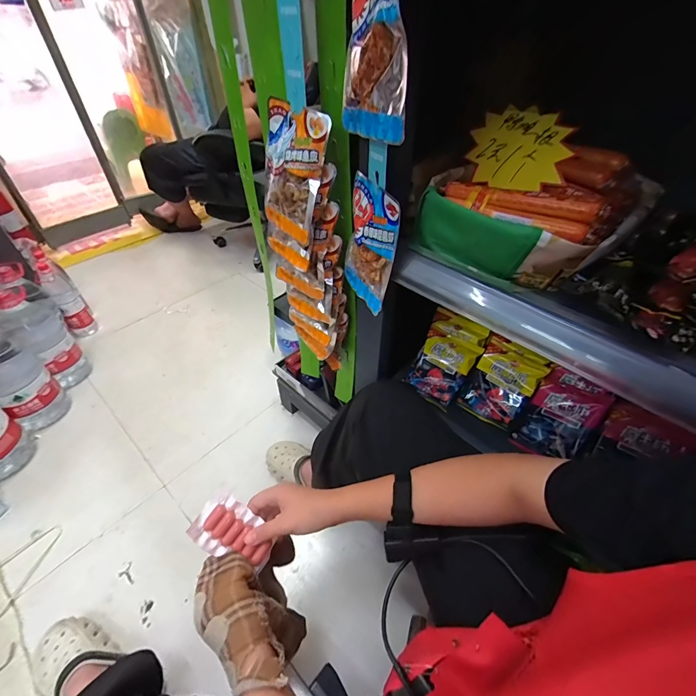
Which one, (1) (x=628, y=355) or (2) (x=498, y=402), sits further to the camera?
(2) (x=498, y=402)

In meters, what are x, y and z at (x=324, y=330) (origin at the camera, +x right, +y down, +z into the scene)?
(-0.046, -0.033, 0.669)

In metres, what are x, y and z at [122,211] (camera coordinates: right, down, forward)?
(-1.338, -0.809, 2.046)

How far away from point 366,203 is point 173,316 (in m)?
1.336

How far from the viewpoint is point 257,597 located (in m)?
0.410

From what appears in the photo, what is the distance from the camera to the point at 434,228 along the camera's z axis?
1.374ft

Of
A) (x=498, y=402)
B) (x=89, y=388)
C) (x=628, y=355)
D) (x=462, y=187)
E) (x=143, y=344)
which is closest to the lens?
(x=628, y=355)

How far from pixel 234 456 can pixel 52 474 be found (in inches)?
20.86

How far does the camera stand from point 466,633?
387 mm

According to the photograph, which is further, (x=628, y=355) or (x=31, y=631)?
(x=31, y=631)

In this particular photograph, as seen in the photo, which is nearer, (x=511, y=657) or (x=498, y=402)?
(x=511, y=657)

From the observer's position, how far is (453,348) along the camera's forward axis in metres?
0.662

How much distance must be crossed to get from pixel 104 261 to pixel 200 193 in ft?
2.178

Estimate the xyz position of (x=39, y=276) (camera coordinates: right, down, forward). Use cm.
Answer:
(-112.0, -26.0, 125.2)

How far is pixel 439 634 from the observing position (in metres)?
0.415

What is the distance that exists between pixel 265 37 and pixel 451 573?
730 millimetres

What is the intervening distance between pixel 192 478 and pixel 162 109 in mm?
2407

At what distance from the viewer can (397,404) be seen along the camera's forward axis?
1.812 ft

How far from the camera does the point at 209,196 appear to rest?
1735 millimetres

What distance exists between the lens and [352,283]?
1.804 feet

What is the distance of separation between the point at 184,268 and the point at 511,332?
182.9cm

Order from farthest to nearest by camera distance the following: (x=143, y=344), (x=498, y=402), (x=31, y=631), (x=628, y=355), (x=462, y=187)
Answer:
1. (x=143, y=344)
2. (x=31, y=631)
3. (x=498, y=402)
4. (x=462, y=187)
5. (x=628, y=355)

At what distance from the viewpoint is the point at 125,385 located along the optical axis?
4.134 ft
